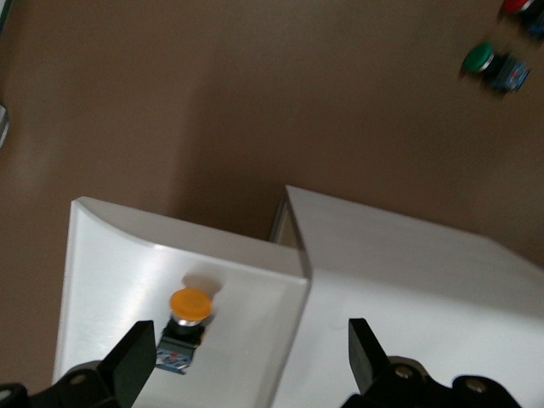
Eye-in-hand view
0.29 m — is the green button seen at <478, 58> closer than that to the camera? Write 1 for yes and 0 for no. 0
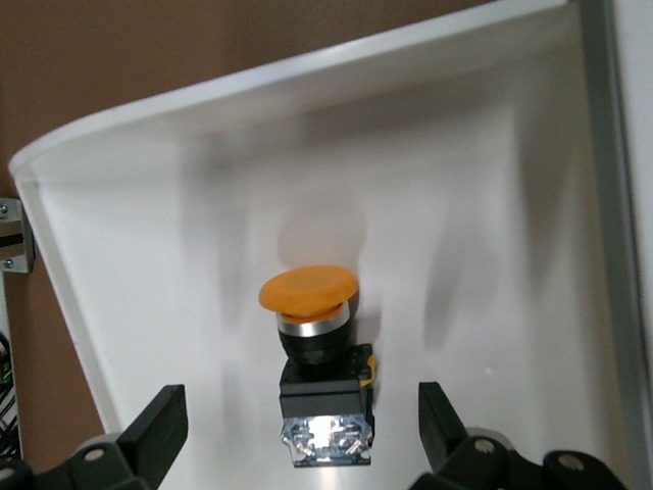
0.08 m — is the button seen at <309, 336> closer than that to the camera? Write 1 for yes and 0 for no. 0
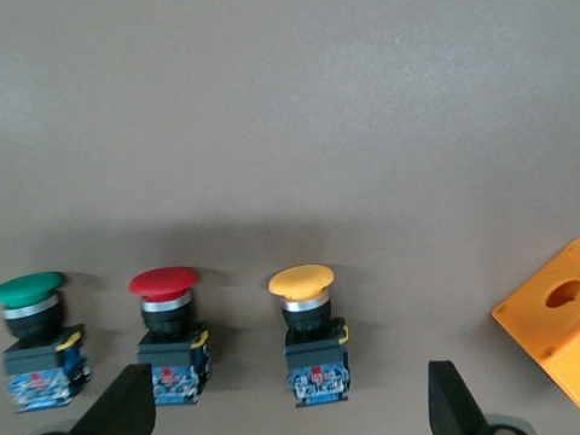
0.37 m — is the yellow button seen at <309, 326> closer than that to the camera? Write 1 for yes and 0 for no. 1
